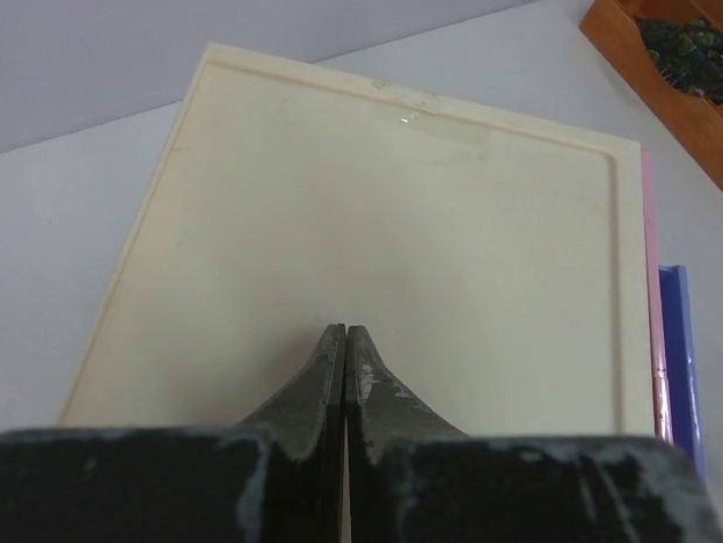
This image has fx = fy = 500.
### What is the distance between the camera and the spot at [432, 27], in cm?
53.2 centimetres.

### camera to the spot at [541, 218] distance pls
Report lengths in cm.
17.6 centimetres.

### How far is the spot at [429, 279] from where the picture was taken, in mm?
163 millimetres.

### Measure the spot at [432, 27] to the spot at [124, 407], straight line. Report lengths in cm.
51.5 centimetres.

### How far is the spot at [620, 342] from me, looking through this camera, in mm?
160 millimetres.

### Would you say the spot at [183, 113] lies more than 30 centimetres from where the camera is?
No.

